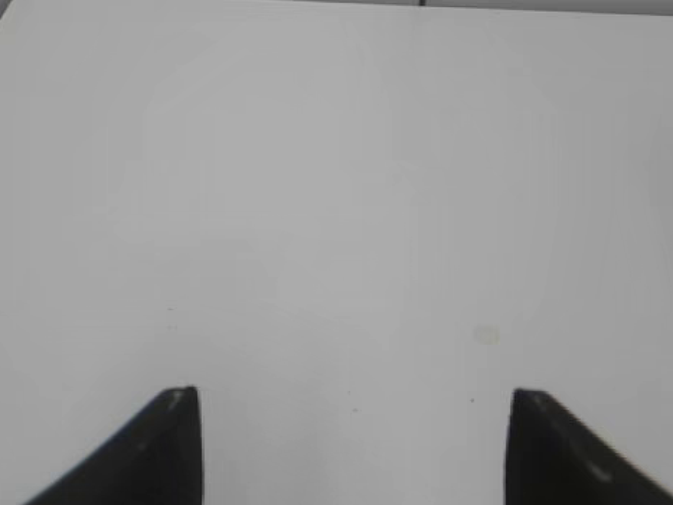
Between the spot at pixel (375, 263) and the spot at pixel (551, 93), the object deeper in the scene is the spot at pixel (551, 93).
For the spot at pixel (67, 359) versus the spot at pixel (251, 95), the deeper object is the spot at pixel (251, 95).
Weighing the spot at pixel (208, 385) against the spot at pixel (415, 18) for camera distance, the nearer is the spot at pixel (208, 385).
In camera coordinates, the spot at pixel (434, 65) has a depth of 593 millimeters.
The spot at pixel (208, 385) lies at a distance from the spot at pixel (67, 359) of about 79 millimeters.
